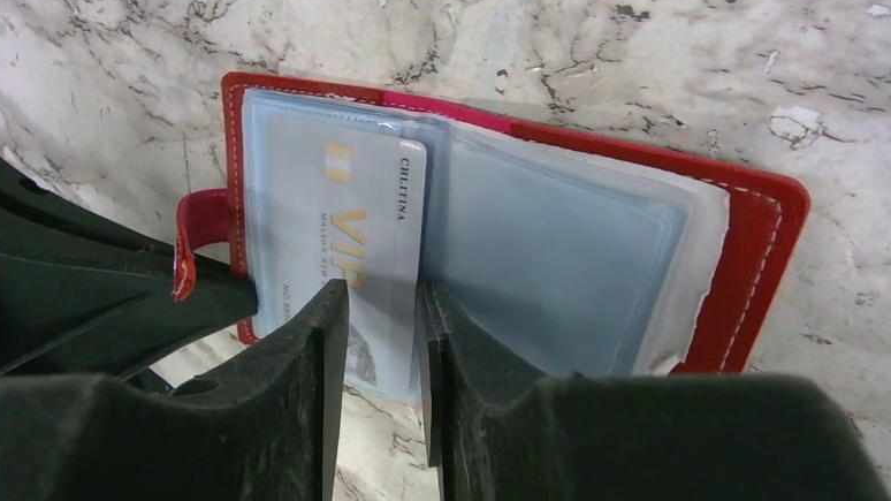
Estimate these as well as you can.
how far left-right is the red card holder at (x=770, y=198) relative to the hand 8.0 cm to the right
Is the white credit card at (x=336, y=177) located on the left relative to the gripper in this image? Write 1 for yes and 0 for no. 1
1 cm forward along the gripper axis — would that still leave it short of the white credit card? Write 1 for yes and 0 for no. 1
